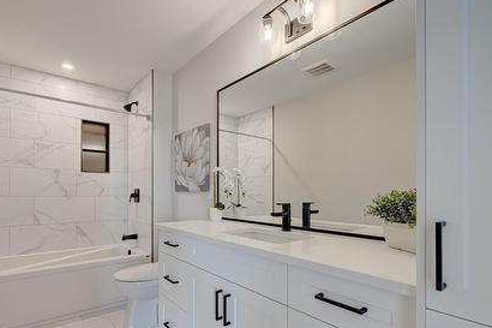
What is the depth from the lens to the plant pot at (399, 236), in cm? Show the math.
Opposite edges: (384, 235), (415, 235)
Actual size across the view ≈ 12.8 cm
Size in pixels = 415 − 384 = 31 px
Focal length ≈ 260 px
Depth = focal length × actual size / size in pixels = 260 × 12.8 / 31 = 107.4 cm
